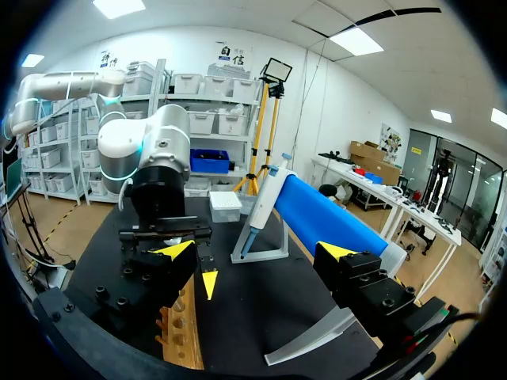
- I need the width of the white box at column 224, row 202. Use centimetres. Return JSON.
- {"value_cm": 10.8}
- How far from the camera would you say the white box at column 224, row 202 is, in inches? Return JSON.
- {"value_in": 23.3}
